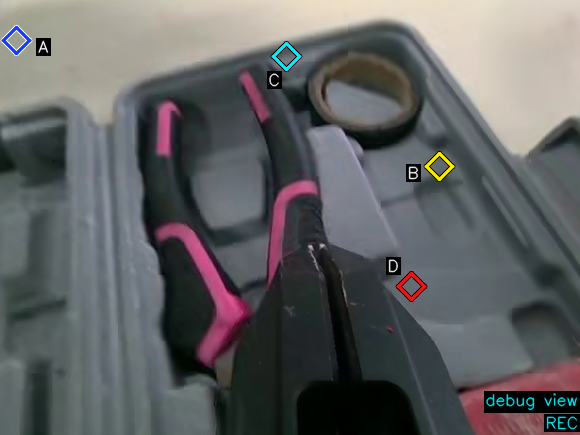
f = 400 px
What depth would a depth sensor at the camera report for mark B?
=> About 0.133 meters
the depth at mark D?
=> About 0.112 meters
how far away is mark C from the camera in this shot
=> About 0.151 meters
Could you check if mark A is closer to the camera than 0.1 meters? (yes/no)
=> No
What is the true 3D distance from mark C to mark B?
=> About 0.070 meters
